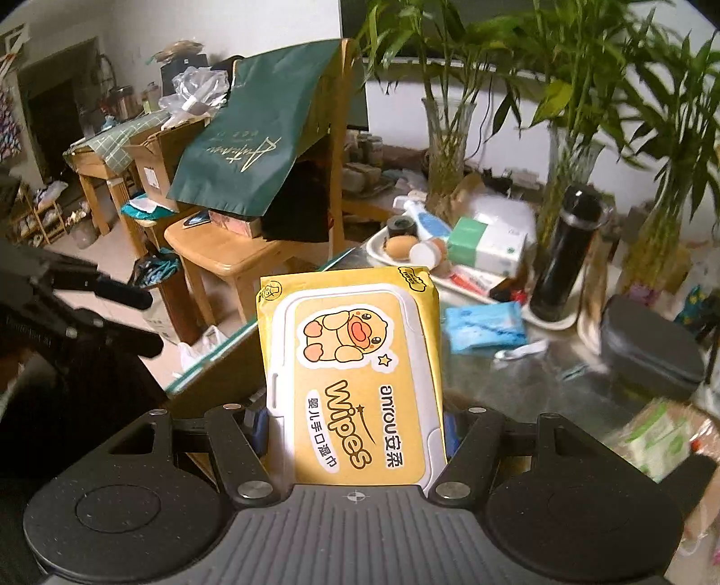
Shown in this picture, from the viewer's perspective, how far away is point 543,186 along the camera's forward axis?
0.889 metres

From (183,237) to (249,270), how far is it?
26.8 cm

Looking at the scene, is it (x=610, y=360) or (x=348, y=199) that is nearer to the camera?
(x=610, y=360)

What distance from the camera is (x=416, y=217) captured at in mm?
697

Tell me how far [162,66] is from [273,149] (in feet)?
4.804

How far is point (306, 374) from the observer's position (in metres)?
0.113

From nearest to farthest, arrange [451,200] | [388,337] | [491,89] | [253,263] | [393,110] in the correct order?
[388,337] < [451,200] < [253,263] < [491,89] < [393,110]

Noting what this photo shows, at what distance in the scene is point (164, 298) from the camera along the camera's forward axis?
0.973 m

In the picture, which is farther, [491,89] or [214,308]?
[214,308]

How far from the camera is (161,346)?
194mm

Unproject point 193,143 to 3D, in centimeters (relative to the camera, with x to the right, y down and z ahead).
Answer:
(-50.1, -51.7, 85.2)

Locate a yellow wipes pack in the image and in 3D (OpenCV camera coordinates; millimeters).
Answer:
(356, 383), at (0, 23, 111)

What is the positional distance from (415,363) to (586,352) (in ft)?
1.649

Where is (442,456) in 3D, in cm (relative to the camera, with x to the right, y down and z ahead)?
(2.7, 4.5, 9.7)

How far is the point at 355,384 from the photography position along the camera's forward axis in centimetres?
11.0

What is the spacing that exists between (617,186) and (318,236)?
94.3 cm

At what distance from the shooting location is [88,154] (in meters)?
1.096

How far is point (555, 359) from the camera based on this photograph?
460 millimetres
